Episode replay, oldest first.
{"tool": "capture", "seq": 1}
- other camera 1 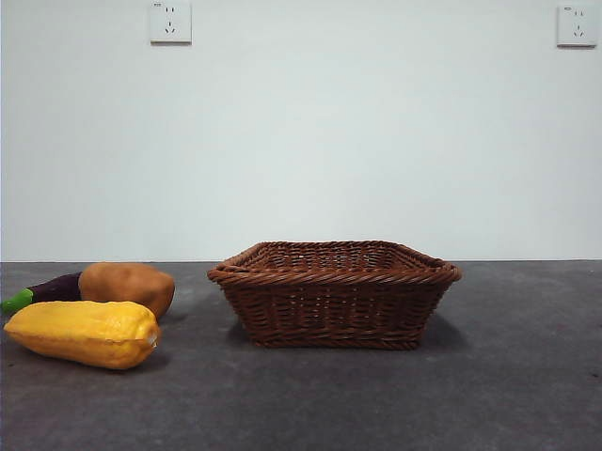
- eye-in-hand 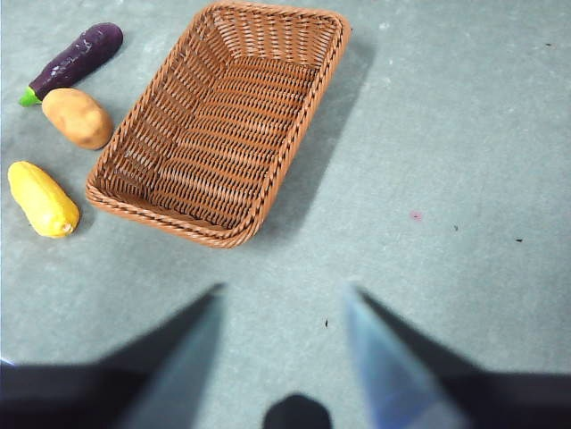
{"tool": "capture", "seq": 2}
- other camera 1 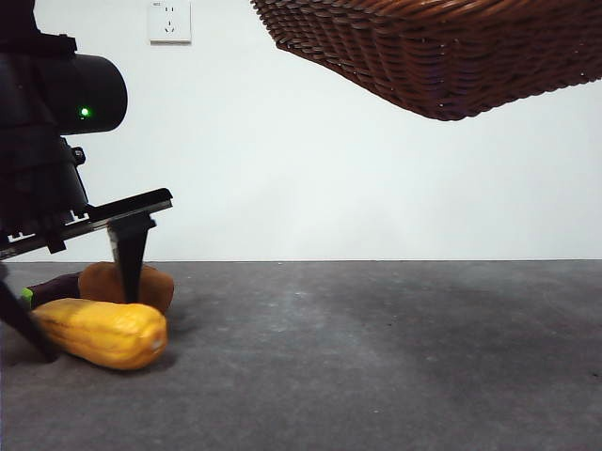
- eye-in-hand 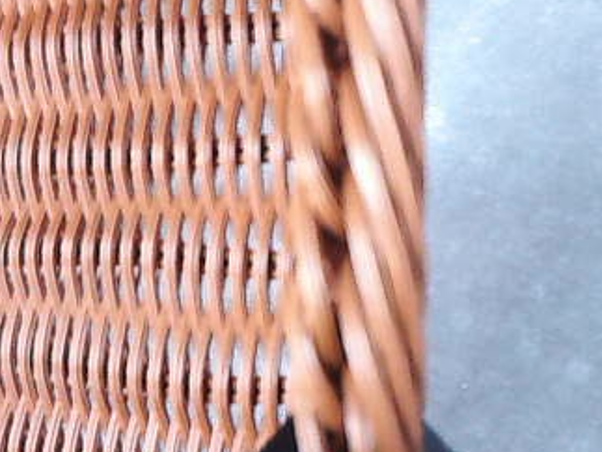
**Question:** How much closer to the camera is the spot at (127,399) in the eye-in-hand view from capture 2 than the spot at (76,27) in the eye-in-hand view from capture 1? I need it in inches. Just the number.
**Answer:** 16.5

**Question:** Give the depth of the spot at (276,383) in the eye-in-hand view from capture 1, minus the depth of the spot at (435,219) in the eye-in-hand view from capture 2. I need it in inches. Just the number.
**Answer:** -3.9

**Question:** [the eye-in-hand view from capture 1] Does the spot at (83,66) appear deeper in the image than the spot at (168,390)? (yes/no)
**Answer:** yes

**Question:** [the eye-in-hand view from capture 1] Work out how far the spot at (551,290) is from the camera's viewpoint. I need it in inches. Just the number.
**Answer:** 13.2

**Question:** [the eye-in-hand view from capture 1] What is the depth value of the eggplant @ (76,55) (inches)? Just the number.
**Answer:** 20.8

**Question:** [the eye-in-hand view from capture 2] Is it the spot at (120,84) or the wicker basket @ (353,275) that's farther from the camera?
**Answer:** spot at (120,84)

